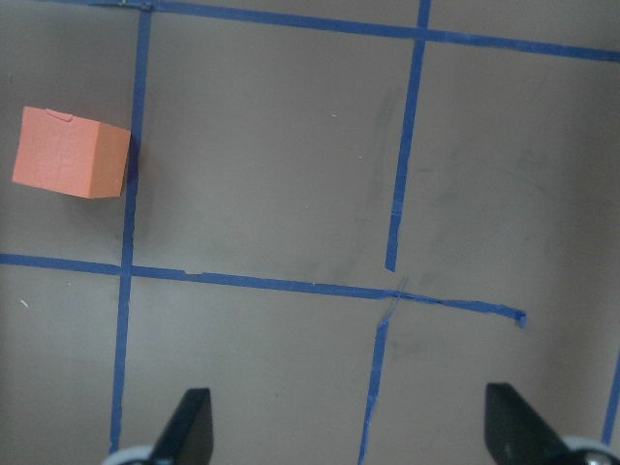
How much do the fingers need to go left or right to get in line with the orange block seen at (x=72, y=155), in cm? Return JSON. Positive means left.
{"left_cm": 19.8}

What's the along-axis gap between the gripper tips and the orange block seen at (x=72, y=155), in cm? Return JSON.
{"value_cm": 20.0}

